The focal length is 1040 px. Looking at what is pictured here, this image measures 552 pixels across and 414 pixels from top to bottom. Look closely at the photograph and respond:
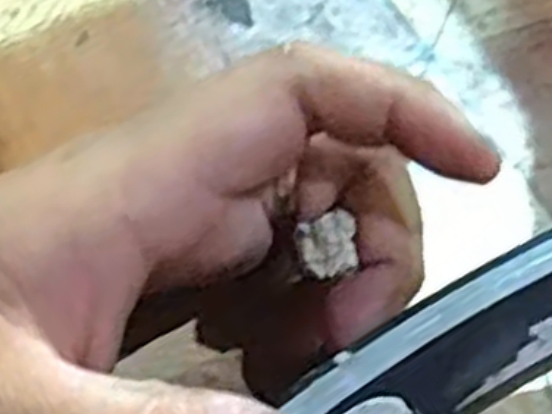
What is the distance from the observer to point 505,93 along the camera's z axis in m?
0.28

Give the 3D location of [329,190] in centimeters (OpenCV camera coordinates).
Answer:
(1.1, -0.3, 20.5)

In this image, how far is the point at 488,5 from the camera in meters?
0.31

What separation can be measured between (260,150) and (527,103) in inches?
4.74

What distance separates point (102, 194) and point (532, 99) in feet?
0.47

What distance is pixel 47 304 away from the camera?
18.2 centimetres

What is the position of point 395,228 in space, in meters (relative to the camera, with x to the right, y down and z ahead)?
(0.023, 0.004, 0.203)

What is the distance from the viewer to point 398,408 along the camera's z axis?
186mm

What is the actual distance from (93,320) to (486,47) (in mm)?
160

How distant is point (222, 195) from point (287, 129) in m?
0.02

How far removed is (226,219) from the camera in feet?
0.63

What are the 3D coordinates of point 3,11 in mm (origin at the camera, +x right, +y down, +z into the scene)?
(-80, -58, 326)

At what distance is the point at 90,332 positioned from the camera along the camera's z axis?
0.19m

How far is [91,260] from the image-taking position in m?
0.18

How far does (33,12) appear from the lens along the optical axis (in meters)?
0.32

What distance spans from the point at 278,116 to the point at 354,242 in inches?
1.36

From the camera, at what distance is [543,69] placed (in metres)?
0.29
